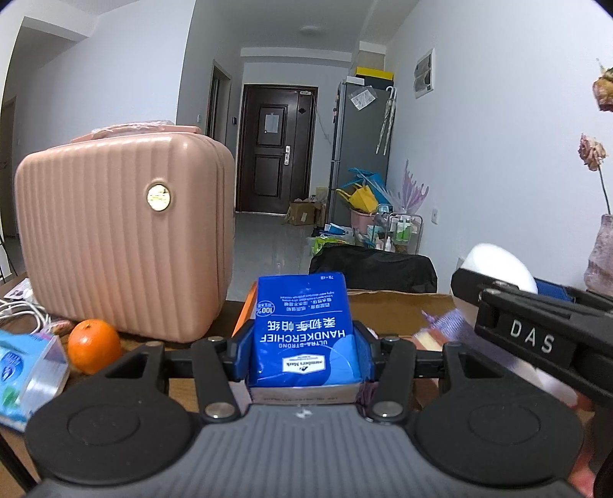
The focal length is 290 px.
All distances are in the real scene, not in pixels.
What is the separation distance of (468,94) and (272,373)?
1655 millimetres

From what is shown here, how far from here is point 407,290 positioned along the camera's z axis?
1.065 m

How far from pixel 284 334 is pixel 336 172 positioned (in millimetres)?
2768

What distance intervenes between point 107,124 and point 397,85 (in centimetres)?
289.2

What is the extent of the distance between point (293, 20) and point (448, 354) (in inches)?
150.06

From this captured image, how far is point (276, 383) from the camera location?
0.382 feet

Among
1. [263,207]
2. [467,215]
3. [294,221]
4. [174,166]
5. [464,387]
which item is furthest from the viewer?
[263,207]

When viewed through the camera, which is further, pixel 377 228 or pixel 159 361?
pixel 377 228

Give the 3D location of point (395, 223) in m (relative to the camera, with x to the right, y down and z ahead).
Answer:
(0.584, -0.211, 1.786)

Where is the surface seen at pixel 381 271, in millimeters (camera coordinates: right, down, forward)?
(295, 56, 1083)

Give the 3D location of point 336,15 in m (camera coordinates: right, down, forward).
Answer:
(0.352, -2.705, 2.353)

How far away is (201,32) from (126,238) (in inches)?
118.62

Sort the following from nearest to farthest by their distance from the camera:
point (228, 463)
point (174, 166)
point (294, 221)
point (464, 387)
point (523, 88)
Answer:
point (228, 463)
point (464, 387)
point (174, 166)
point (523, 88)
point (294, 221)

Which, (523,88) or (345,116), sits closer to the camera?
(523,88)

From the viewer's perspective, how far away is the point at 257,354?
0.127 meters

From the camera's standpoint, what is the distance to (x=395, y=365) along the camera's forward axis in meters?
0.081

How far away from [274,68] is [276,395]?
4828 millimetres

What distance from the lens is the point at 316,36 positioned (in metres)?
3.020

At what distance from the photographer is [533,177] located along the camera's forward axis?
0.771m

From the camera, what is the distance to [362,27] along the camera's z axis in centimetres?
255.1

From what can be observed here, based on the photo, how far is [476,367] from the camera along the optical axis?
7.9cm

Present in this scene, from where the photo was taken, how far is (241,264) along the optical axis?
2.692 meters
